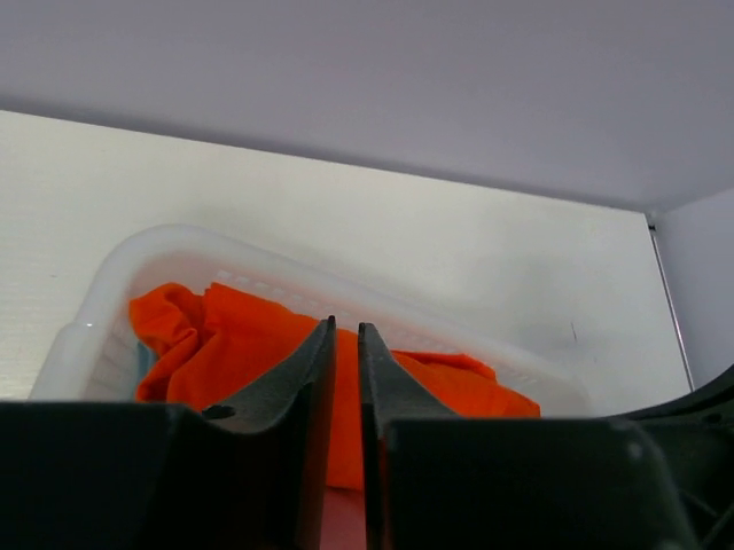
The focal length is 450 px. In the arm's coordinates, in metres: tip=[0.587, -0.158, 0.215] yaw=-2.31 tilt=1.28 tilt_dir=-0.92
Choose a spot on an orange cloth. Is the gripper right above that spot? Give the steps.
Orange cloth: at (215, 340)
Spot straight below the gripper: (210, 383)
Gap right in the image: about -0.021 m
Gap up in the image: about 0.010 m
Image right, in the arm's axes = (cos(yaw), sin(yaw)) = (cos(-2.31), sin(-2.31)) = (-0.674, -0.739)
Image up, in the arm's axes = (-sin(yaw), cos(yaw)) = (0.739, -0.674)
Move = gap right * image right + gap up * image up = -0.021 * (-0.674, -0.739) + 0.010 * (0.739, -0.674) = (0.022, 0.009) m
Goal = tip + move = (0.587, -0.158) + (0.022, 0.009) = (0.609, -0.149) m
Length of the move = sqrt(0.022^2 + 0.009^2) = 0.024 m
Lined up (within 0.02 m)? 0.024 >= 0.02, so no
